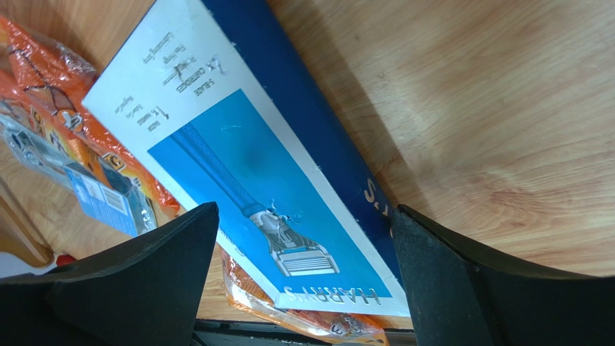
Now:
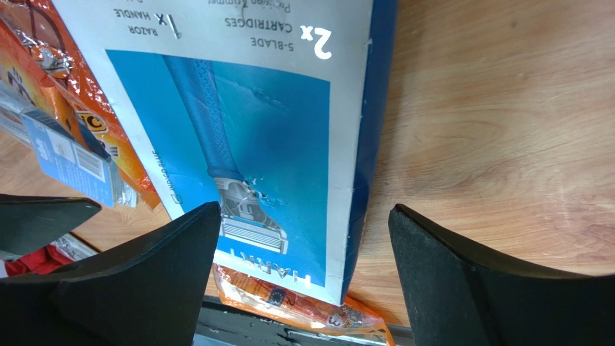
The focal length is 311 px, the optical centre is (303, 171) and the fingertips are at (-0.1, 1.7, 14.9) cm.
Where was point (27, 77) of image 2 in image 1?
[60, 135]
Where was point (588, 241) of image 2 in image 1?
[500, 209]
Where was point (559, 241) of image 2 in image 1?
[478, 213]
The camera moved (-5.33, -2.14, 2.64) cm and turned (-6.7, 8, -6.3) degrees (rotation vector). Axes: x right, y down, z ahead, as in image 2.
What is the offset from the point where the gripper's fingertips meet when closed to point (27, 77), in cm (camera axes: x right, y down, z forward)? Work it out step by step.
Same point in image 1: (60, 135)
Lens distortion: small
Corrected for the turn = (60, 135) rotated by (6.7, -8, 6.3) degrees = (-19, 56)
Shift in x = -19 - 27 = -46 px
Pixels from centre = -19 - 303 = -322 px
Depth = (focal length · move right - pixels from centre · move ahead) / shift = (311 · (-5.33) - (-322) · 2.64) / (-46) = (-1657.63 - (-850.08)) / (-46) = -807.55 / (-46) = 17.6 cm
Right of the camera ≈ -15.8 cm
Down from the camera ≈ -5.4 cm
From the fingertips = (right, down, depth) - fingertips = (-15.8, -5.4, 17.6) - (-0.1, 1.7, 14.9) = (-15.7, -7.1, 2.7) cm
Would closing now pinch that exact spot? no
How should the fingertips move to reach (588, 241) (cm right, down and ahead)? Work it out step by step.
Same point in image 1: (500, 209)
Lens distortion: small
Corrected for the turn = (500, 209) rotated by (6.7, -8, 6.3) degrees = (439, 188)
Shift in x = 439 - 588 = -149 px
Pixels from centre = 439 - 303 = 136 px
Depth = (focal length · move right - pixels from centre · move ahead) / shift = (311 · (-5.33) - 136 · 2.64) / (-149) = (-1657.63 - 359.04) / (-149) = -2016.67 / (-149) = 13.5 cm
Right of the camera = (x - centre x) · depth / focal length = (588 - 303) · 13.5 / 311 = 12.4 cm
Down from the camera = (y - centre y) · depth / focal length = (241 - 171) · 13.5 / 311 = 3.0 cm
From the fingertips = (right, down, depth) - fingertips = (12.4, 3.0, 13.5) - (-0.1, 1.7, 14.9) = (12.5, 1.3, -1.4) cm
Would closing now pinch that exact spot? no
